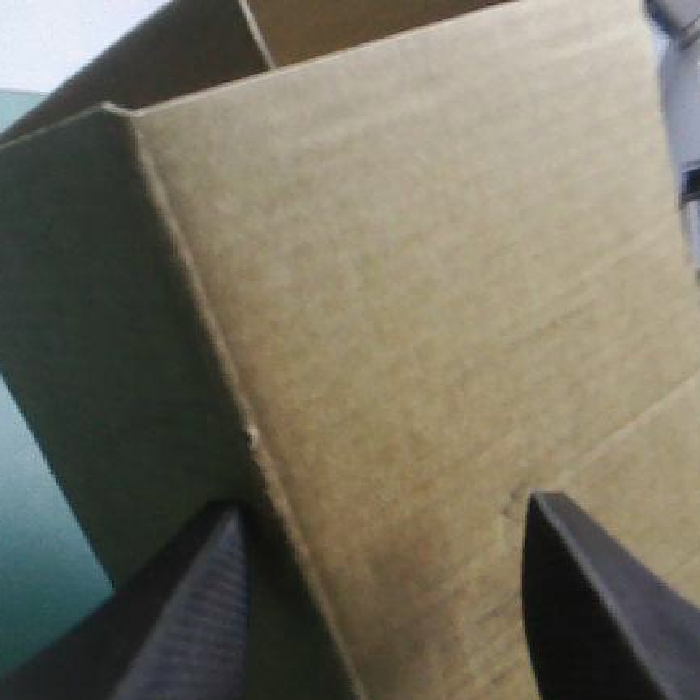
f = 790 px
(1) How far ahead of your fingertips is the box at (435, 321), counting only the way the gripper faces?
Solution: 0.8 in
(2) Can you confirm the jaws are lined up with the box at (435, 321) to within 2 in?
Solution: yes
